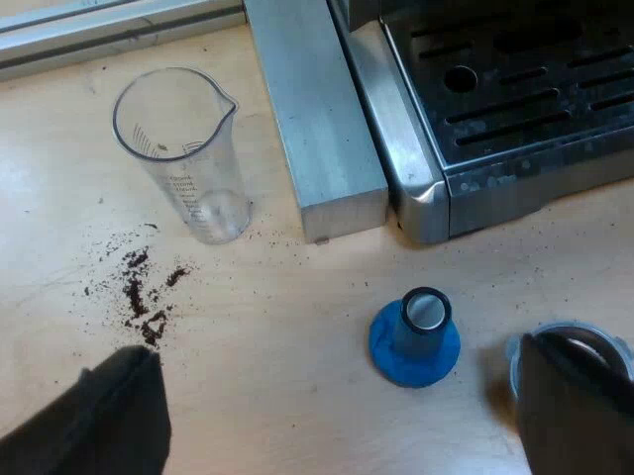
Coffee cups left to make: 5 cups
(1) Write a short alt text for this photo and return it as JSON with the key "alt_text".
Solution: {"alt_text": "A clear measuring beaker, a blue round-based tool and spilled dark grounds on a wooden surface beside a metal drip tray"}
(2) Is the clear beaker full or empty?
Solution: It looks empty.
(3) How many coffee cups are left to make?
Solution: There are 5 cups left to make.
(4) is point column 518, row 208 further away than 73 cm from cam
(yes/no)
Solution: No
(5) How far back from the lens is the point at column 317, row 119? Answer in cm. Digits only.
Solution: 34.7
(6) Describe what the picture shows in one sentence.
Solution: Seen from above, a light wooden surface holds a clear beaker, some scattered dark grounds, a blue tool with a round base and part of a metal machine with a slotted tray, with dark gripper fingers at the lower corners.
